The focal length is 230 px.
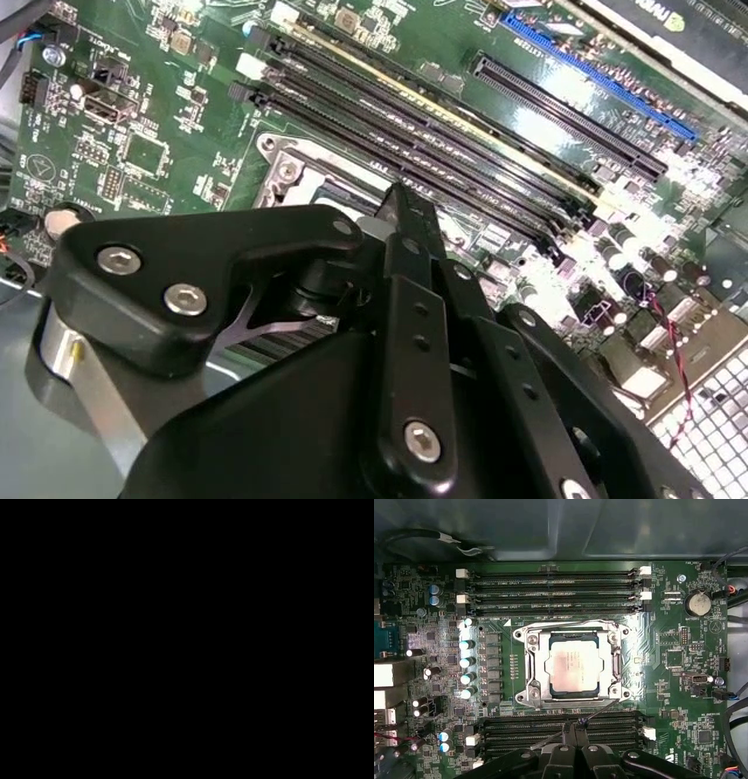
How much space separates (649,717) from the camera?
192 millimetres

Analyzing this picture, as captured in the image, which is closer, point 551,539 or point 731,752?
point 551,539

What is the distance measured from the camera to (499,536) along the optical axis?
0.523 feet

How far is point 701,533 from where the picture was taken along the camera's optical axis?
15.8cm

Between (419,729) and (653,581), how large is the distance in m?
0.236

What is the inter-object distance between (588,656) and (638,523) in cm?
10.6

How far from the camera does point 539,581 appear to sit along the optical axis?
0.201 meters

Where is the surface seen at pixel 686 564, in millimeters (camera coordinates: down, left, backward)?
(-71, -115, -208)

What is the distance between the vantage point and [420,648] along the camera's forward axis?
0.199 meters

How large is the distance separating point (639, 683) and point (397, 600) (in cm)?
22.4

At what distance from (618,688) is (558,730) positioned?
6.4 cm

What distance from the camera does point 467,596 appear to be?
183 millimetres

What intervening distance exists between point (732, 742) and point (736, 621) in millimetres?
115

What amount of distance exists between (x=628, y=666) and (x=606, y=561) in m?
0.096

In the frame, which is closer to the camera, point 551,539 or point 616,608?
point 551,539

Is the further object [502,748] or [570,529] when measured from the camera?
[502,748]

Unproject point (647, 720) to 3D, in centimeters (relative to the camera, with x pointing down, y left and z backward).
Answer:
(6.6, -7.3, -19.3)

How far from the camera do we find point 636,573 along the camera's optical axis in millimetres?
193

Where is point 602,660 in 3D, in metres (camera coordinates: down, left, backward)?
(0.016, -0.036, -0.201)

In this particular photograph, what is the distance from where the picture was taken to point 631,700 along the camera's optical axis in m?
0.210

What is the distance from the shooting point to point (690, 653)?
0.211m
